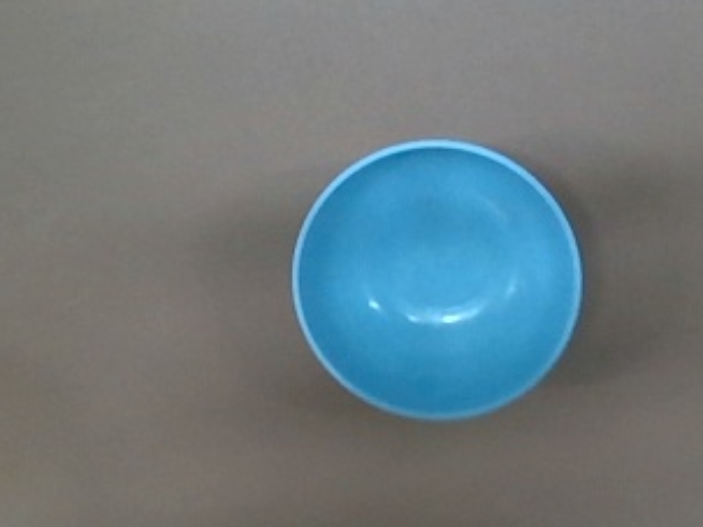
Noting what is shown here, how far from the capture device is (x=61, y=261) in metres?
0.494

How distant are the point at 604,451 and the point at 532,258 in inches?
5.09

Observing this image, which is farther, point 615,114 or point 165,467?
point 165,467

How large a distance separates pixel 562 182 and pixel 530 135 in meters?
0.029

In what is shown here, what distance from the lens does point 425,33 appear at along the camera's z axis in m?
0.444

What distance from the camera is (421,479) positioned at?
0.503 m

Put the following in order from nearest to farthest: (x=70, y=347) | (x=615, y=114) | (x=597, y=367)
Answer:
(x=615, y=114)
(x=597, y=367)
(x=70, y=347)

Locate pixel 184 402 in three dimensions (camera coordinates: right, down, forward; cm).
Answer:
(-9.3, 7.8, 50.8)

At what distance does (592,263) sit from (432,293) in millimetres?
85

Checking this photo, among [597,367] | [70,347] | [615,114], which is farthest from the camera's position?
[70,347]

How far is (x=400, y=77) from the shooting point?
0.450m

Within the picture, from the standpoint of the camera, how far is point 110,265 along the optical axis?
49.2 centimetres

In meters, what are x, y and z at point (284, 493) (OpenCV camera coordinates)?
(-0.039, 0.133, 0.515)

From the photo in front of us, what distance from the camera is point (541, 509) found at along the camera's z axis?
49.9 centimetres

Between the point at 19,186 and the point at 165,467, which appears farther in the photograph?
the point at 165,467

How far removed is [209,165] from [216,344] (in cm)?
9.7

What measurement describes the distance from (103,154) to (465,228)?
0.620ft

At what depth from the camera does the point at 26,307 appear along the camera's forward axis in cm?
50.4

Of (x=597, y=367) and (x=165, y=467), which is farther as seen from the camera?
(x=165, y=467)

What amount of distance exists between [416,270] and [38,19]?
0.222 meters

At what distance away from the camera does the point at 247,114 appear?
0.464 m

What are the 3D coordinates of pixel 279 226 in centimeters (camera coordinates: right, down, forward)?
(-3.7, -1.9, 47.6)

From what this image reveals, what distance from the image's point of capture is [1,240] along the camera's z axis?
49.6cm
